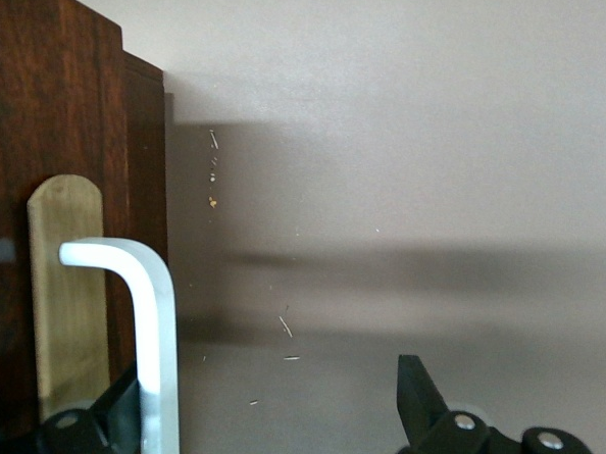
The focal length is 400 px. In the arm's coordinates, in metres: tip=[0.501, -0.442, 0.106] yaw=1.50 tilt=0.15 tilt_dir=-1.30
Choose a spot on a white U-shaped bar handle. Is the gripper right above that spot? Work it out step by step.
White U-shaped bar handle: at (131, 259)
Spot straight below the gripper: (315, 281)
Gap right in the picture ≈ -0.037 m
Gap up in the picture ≈ 0.055 m
Picture right, in the arm's axes = (cos(yaw), sin(yaw)) = (cos(1.50), sin(1.50)) = (0.071, 0.997)
Picture up, in the arm's axes = (-sin(yaw), cos(yaw)) = (-0.997, 0.071)
Move = gap right × picture right + gap up × picture up = -0.037 × (0.071, 0.997) + 0.055 × (-0.997, 0.071) = (-0.057, -0.033) m
Target = tip + move = (0.501, -0.442) + (-0.057, -0.033) = (0.444, -0.475) m
Length of the move = √((-0.057)² + (-0.033)²) = 0.066 m
Lined up (within 0.02 m)? 0.066 ≥ 0.02, so no
